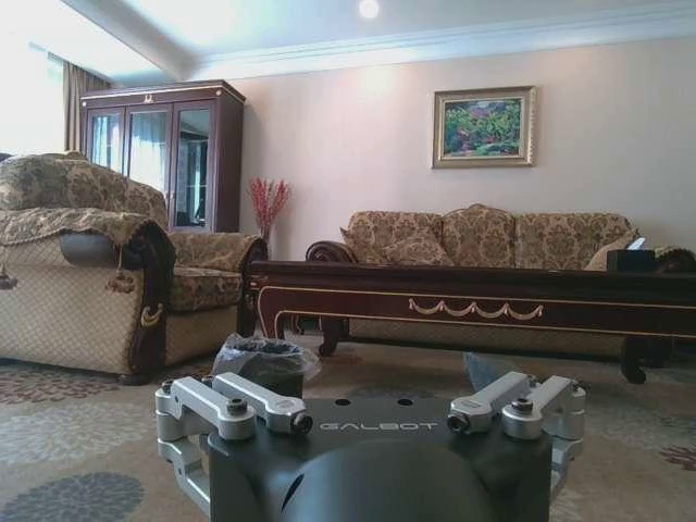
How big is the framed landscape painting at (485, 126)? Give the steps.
Real size ~ 75.9 cm
Endpoints: (434, 129), (533, 125)
Size in the image = sqrt((533 - 434)**2 + (129 - 125)**2) = 99 px
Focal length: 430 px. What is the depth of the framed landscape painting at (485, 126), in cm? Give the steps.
Depth = focal length * real size / size in the image = 430 * 75.9 / 99 = 329.7 cm
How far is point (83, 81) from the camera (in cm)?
401.5
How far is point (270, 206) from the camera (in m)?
3.738
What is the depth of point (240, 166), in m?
3.932
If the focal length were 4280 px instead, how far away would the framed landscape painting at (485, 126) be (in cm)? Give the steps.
Depth = focal length * real size / size in the image = 4280 * 75.9 / 99 = 3281.3 cm
